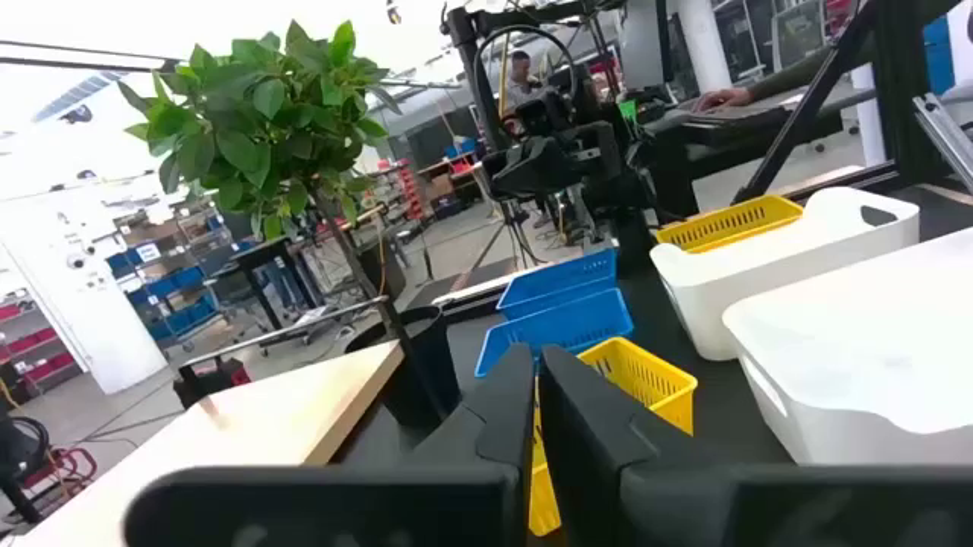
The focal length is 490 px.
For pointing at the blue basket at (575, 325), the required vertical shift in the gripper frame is down.
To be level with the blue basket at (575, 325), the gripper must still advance 39.7 cm.
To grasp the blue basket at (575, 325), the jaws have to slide right.
